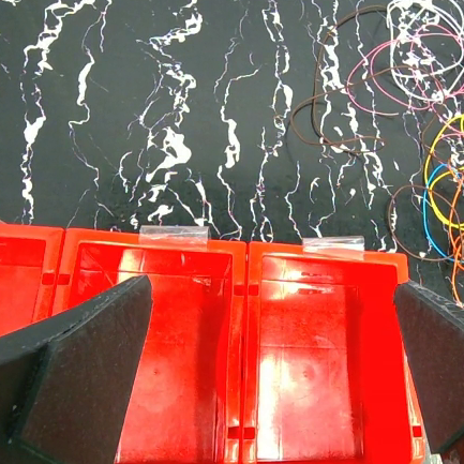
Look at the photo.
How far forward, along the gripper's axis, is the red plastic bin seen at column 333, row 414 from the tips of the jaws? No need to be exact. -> Approximately 0.03 m
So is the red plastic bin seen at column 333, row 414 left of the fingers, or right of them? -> Right
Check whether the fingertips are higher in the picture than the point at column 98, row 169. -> No
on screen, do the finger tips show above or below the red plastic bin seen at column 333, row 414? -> Above
